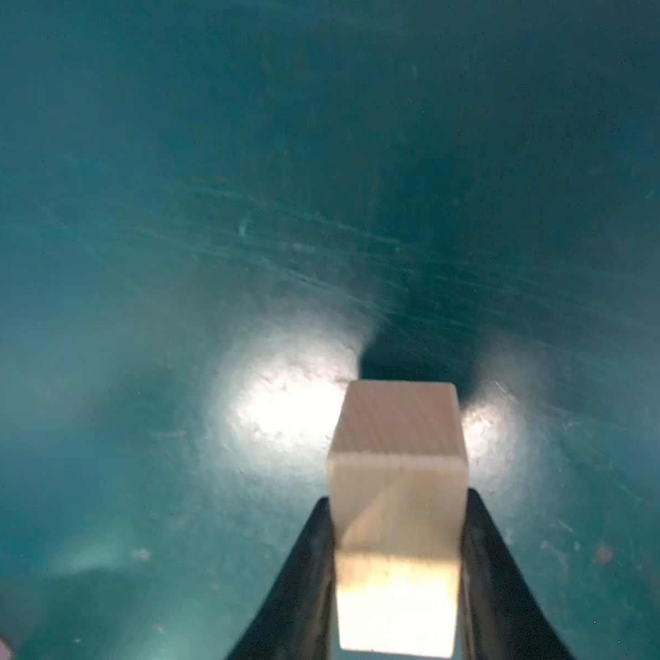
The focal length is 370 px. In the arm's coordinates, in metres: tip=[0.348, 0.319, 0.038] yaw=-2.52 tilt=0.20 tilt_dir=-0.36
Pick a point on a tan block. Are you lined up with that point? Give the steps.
Tan block: at (397, 466)
Going straight down, the gripper lands at: (379, 514)
Error right in the picture ≈ 0.006 m
Error up in the picture ≈ 0.025 m
Picture right, in the arm's axes = (cos(yaw), sin(yaw)) = (cos(-2.52), sin(-2.52)) = (-0.813, -0.582)
Picture up, in the arm's axes = (-sin(yaw), cos(yaw)) = (0.582, -0.813)
Move = error right · picture right + error up · picture up = 0.006 · (-0.813, -0.582) + 0.025 · (0.582, -0.813) = (0.010, -0.024) m
Goal = tip + move = (0.348, 0.319) + (0.010, -0.024) = (0.358, 0.295) m
Length of the move = √(0.010² + (-0.024)²) = 0.026 m
Lined up (within 0.02 m)? 0.026 ≥ 0.02, so no
